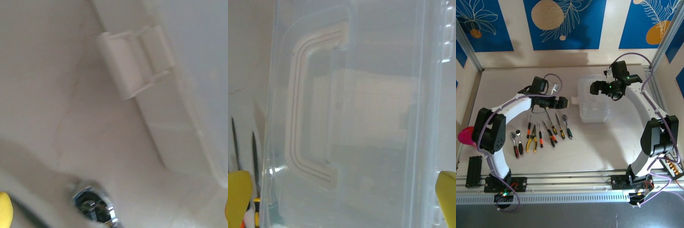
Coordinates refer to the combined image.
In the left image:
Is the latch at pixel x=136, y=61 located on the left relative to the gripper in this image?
no

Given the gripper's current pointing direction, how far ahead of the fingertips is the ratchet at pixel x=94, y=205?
About 5.7 cm, forward only.

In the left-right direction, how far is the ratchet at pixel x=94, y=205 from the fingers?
Close to 1.8 cm left.

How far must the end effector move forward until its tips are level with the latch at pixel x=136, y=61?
About 10.2 cm, forward only.

